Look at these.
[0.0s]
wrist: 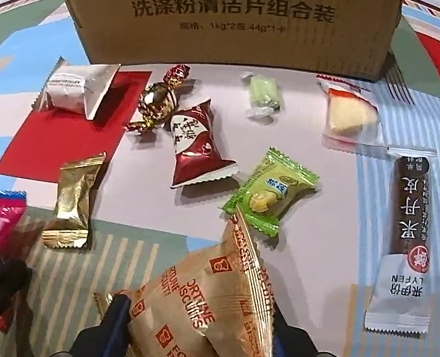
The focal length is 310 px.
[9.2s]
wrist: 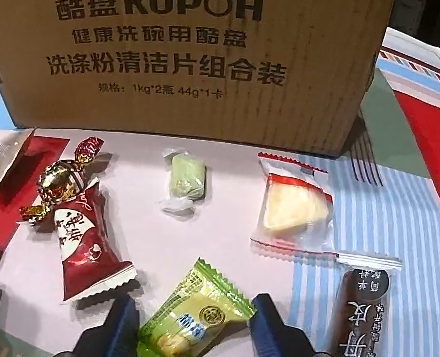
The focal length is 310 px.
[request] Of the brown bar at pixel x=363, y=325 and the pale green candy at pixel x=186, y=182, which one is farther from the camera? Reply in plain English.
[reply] Checking the pale green candy at pixel x=186, y=182 against the brown bar at pixel x=363, y=325, the farther from the camera turns out to be the pale green candy.
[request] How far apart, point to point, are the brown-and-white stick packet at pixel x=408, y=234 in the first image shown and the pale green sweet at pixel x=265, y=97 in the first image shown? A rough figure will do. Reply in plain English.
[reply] The 3D distance between the brown-and-white stick packet at pixel x=408, y=234 in the first image shown and the pale green sweet at pixel x=265, y=97 in the first image shown comes to 11 cm.
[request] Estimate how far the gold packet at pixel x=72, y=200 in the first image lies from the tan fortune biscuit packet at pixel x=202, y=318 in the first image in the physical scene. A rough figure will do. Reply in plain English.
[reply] The direct distance between the tan fortune biscuit packet at pixel x=202, y=318 in the first image and the gold packet at pixel x=72, y=200 in the first image works out to 10 cm.
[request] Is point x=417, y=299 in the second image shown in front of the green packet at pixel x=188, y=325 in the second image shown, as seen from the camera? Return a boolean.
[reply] false
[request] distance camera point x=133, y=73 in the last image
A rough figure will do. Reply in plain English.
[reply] From the lens, point x=133, y=73 in the last image is about 16 cm away.
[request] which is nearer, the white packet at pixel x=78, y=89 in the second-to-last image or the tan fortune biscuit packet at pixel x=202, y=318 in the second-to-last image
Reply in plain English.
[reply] Of the tan fortune biscuit packet at pixel x=202, y=318 in the second-to-last image and the white packet at pixel x=78, y=89 in the second-to-last image, the one nearer the lens is the tan fortune biscuit packet.
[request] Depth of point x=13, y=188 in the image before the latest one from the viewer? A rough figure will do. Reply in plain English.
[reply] The photo places point x=13, y=188 in the image before the latest one at a depth of 17 cm.
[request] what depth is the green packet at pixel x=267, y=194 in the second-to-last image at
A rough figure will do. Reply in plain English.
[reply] The distance between the lens and the green packet at pixel x=267, y=194 in the second-to-last image is 14 cm.
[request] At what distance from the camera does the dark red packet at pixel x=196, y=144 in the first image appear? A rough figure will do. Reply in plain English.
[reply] The dark red packet at pixel x=196, y=144 in the first image appears at a camera distance of 15 cm.
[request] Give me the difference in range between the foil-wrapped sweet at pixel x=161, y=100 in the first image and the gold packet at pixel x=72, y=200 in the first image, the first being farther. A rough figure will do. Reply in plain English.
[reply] The extra depth of the foil-wrapped sweet at pixel x=161, y=100 in the first image over the gold packet at pixel x=72, y=200 in the first image is 3 cm.
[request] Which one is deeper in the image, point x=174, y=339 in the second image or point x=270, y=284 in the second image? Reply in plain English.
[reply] Of point x=270, y=284 in the second image and point x=174, y=339 in the second image, the more remote from the camera is point x=270, y=284 in the second image.
